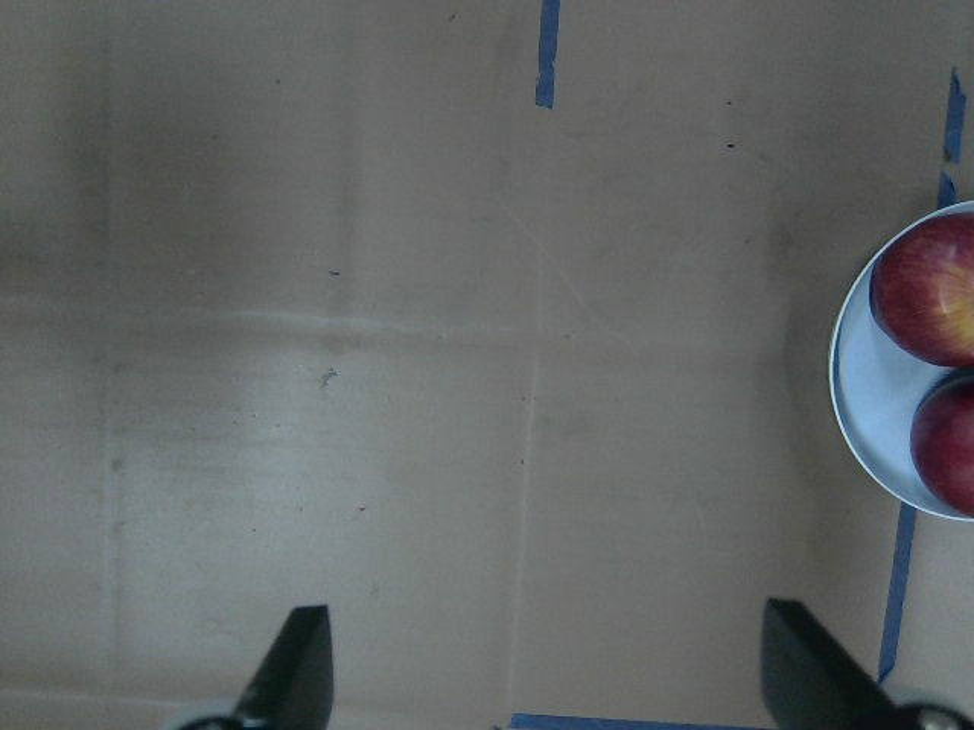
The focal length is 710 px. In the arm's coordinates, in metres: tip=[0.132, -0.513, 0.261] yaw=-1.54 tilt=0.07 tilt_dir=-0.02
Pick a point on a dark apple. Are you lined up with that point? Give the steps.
Dark apple: at (921, 285)
Going straight down, the gripper lands at: (513, 451)
Error right in the image ≈ 0.199 m
Error up in the image ≈ 0.087 m
Image right, in the arm's axes = (cos(yaw), sin(yaw)) = (cos(-1.54), sin(-1.54)) = (0.031, -1.000)
Image up, in the arm's axes = (-sin(yaw), cos(yaw)) = (1.000, 0.031)
Move = error right × image right + error up × image up = 0.199 × (0.031, -1.000) + 0.087 × (1.000, 0.031) = (0.093, -0.196) m
Goal = tip + move = (0.132, -0.513) + (0.093, -0.196) = (0.225, -0.709) m
Length of the move = √(0.093² + (-0.196)²) = 0.217 m
Lined up (within 0.02 m)? 0.217 ≥ 0.02, so no
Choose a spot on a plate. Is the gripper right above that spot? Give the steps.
Plate: at (877, 380)
Going straight down, the gripper lands at: (513, 451)
Error right in the image ≈ 0.207 m
Error up in the image ≈ 0.038 m
Image right, in the arm's axes = (cos(yaw), sin(yaw)) = (cos(-1.54), sin(-1.54)) = (0.031, -1.000)
Image up, in the arm's axes = (-sin(yaw), cos(yaw)) = (1.000, 0.031)
Move = error right × image right + error up × image up = 0.207 × (0.031, -1.000) + 0.038 × (1.000, 0.031) = (0.044, -0.206) m
Goal = tip + move = (0.132, -0.513) + (0.044, -0.206) = (0.176, -0.719) m
Length of the move = √(0.044² + (-0.206)²) = 0.211 m
Lined up (within 0.02 m)? 0.211 ≥ 0.02, so no
